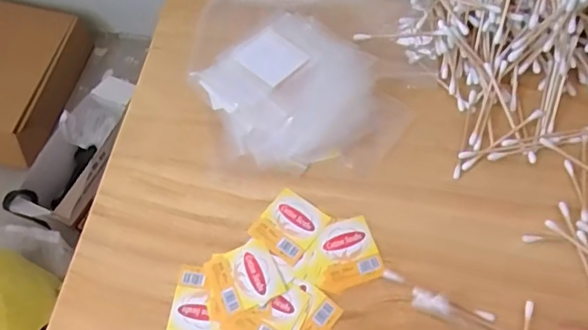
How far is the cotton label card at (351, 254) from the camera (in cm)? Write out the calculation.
Endpoints: (308, 276), (378, 248)
Real size ≈ 4.9 cm
Apparent size = √((378 - 308)² + (276 - 248)²) = 75 px
Focal length ≈ 520 px
Distance = focal length · real size / apparent size = 520 · 4.9 / 75 = 34.0 cm
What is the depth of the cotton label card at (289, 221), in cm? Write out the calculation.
Endpoints: (310, 202), (270, 251)
Real size ≈ 4.2 cm
Apparent size = √((310 - 270)² + (251 - 202)²) = 63 px
Distance = focal length · real size / apparent size = 520 · 4.2 / 63 = 34.7 cm
